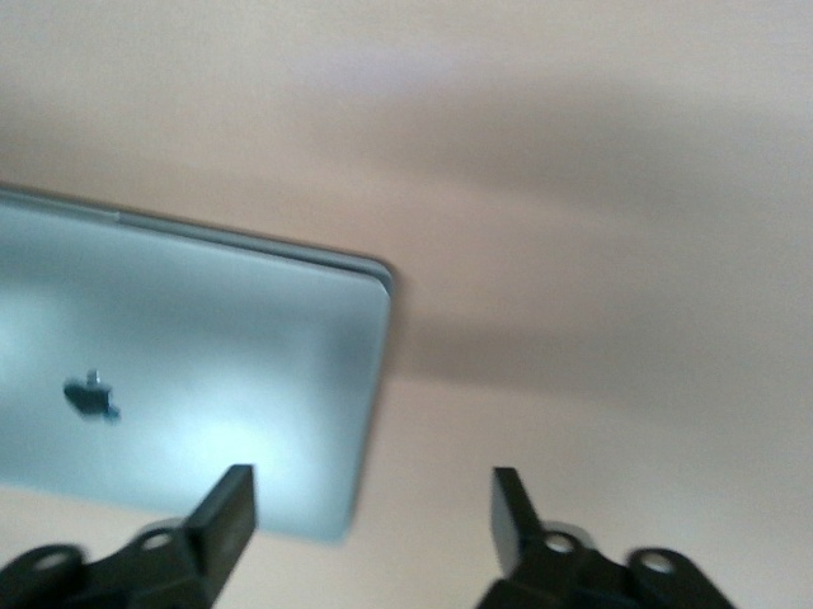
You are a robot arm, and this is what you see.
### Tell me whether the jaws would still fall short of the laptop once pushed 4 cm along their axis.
Yes.

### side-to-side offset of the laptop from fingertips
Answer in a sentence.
The left/right gap between the gripper fingers and the laptop measures 10.9 cm to the left.

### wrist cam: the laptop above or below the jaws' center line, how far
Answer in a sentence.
In the tool frame, the laptop's up/down displacement from the approach line is 2.6 cm up.

